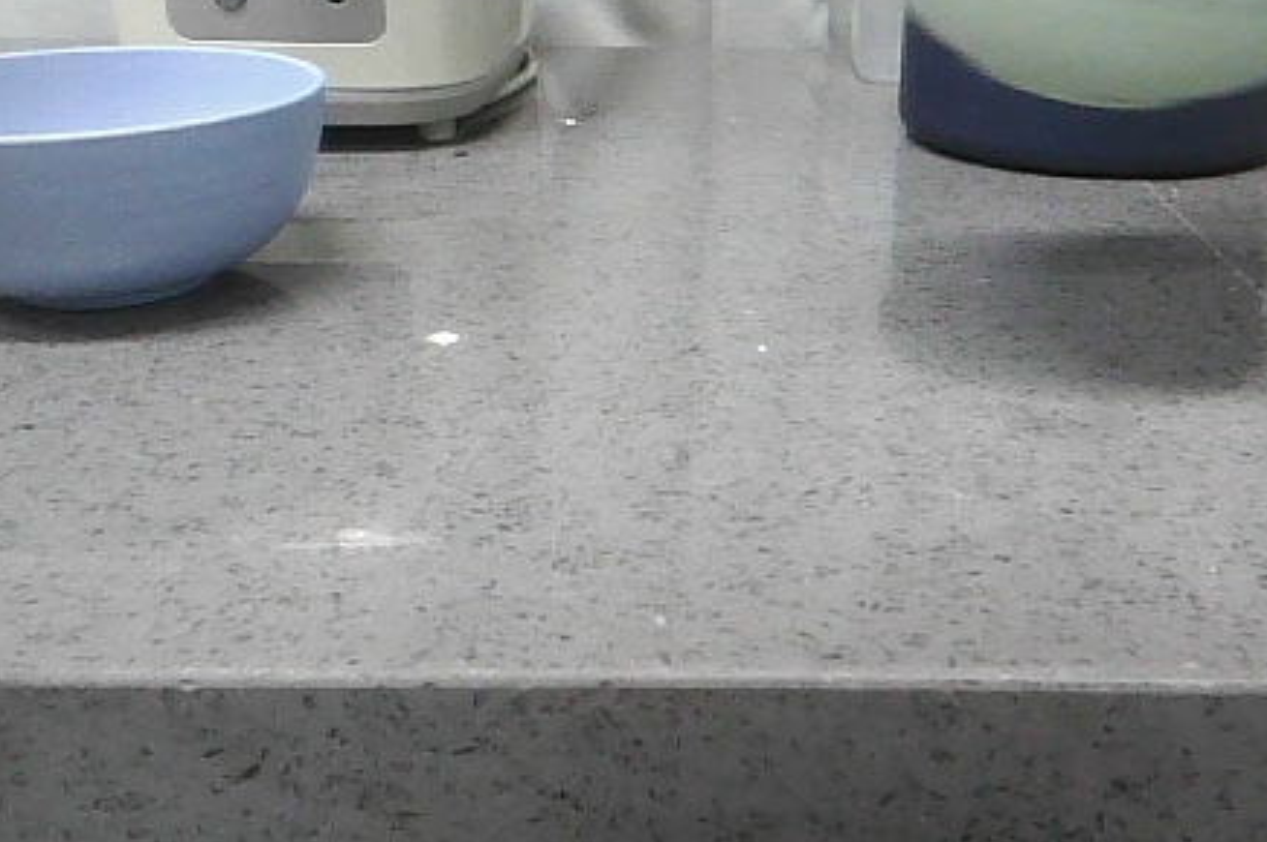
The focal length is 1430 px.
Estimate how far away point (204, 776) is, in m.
0.251
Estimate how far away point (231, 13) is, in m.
0.555
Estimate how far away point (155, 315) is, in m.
0.411
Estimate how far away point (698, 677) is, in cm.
24.4
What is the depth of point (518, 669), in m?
0.244
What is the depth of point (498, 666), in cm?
24.4
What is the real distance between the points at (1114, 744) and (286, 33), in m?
0.445
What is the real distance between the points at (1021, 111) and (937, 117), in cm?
4.0
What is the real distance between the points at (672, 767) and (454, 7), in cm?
41.1
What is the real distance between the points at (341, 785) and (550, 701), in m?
0.042
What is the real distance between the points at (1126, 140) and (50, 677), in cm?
42.2
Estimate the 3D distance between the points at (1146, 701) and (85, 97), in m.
0.396
